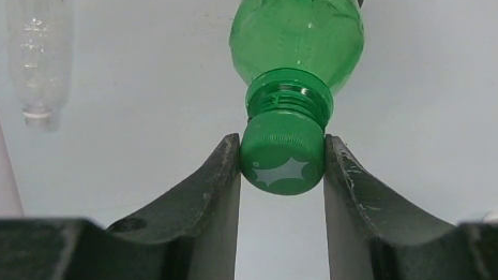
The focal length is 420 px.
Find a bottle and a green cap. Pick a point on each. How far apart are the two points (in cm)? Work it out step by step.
Bottle: at (297, 42), depth ~ 16.7 cm
Green cap: at (282, 146), depth ~ 13.4 cm
Gap in the image plane ~ 3.7 cm
Depth gap = 16.7 - 13.4 = 3.3 cm
Distance = sqrt(gap in the image plane**2 + depth gap**2) = sqrt(3.7**2 + 3.3**2) = 5.0 cm
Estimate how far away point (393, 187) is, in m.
0.414
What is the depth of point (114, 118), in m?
0.534
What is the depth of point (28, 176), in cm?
60.6
